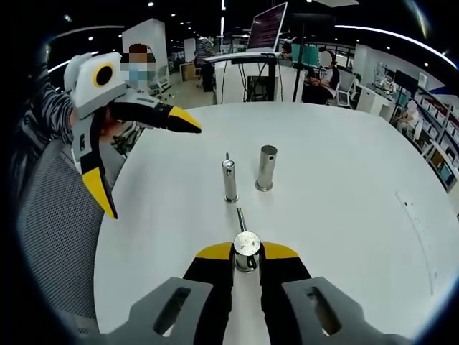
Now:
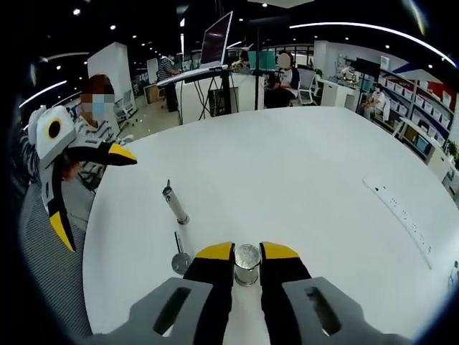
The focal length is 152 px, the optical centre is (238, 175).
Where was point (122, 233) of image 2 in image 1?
[155, 204]
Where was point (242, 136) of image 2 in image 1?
[290, 125]
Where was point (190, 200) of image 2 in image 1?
[239, 179]
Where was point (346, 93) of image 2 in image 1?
[382, 103]
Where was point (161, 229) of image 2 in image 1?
[204, 205]
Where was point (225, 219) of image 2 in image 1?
[275, 204]
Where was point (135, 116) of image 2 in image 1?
[169, 91]
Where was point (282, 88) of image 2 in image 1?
[322, 86]
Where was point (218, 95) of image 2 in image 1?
[255, 82]
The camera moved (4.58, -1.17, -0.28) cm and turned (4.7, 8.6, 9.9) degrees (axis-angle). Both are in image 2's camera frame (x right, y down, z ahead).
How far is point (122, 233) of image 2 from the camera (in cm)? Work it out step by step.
In image 1: (155, 204)
Lens distortion: too large to triangulate
Depth by eye ≈ 17.7 cm
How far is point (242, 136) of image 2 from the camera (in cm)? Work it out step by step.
In image 1: (290, 125)
Lens distortion: too large to triangulate
Depth by eye ≈ 38.4 cm
